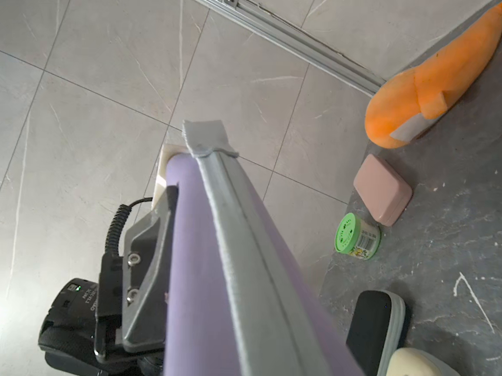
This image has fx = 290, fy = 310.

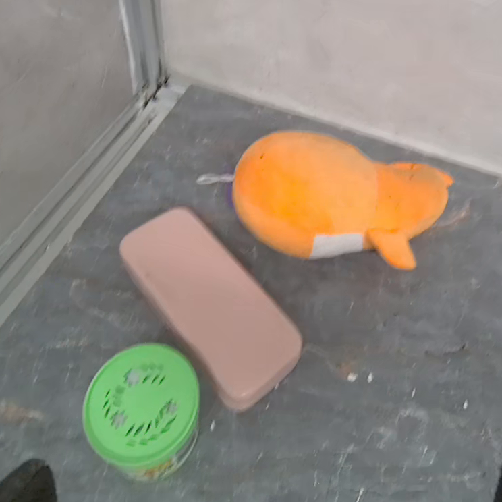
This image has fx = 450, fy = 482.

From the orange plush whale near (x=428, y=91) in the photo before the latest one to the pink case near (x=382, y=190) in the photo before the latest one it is 0.15 m.
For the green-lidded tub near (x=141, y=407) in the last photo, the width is 0.07 m.
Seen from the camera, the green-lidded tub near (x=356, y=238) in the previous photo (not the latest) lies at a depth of 0.48 m.
